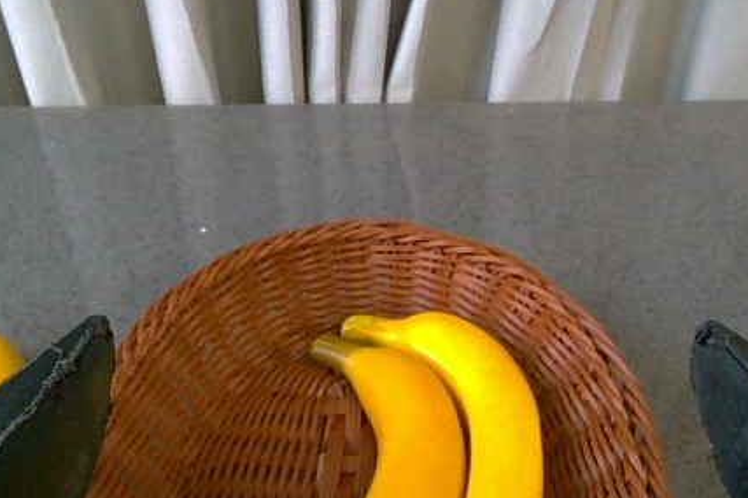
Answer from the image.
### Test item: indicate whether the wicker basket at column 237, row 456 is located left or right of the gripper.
left

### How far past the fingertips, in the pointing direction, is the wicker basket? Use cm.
approx. 14.8 centimetres

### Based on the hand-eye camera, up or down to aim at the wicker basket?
down

